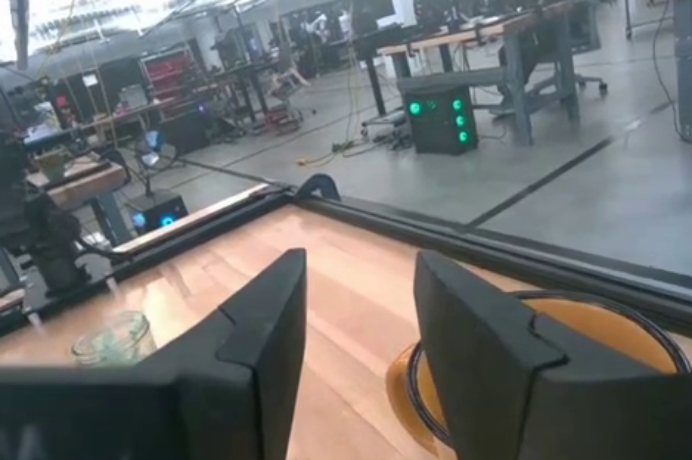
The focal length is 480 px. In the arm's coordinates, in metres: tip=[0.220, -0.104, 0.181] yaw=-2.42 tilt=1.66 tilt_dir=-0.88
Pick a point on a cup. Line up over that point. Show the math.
Cup: at (117, 344)
Spot straight below the gripper: below the picture
Error right in the picture ≈ -0.243 m
Error up in the picture ≈ 0.281 m
Picture right, in the arm's axes = (cos(yaw), sin(yaw)) = (cos(-2.42), sin(-2.42)) = (-0.751, -0.661)
Picture up, in the arm's axes = (-sin(yaw), cos(yaw)) = (0.661, -0.751)
Move = error right × picture right + error up × picture up = -0.243 × (-0.751, -0.661) + 0.281 × (0.661, -0.751) = (0.368, -0.050) m
Target = tip + move = (0.220, -0.104) + (0.368, -0.050) = (0.588, -0.154) m
Length of the move = √(0.368² + (-0.050)²) = 0.371 m
Lined up before moving (within 0.02 m)? 0.371 ≥ 0.02, so no
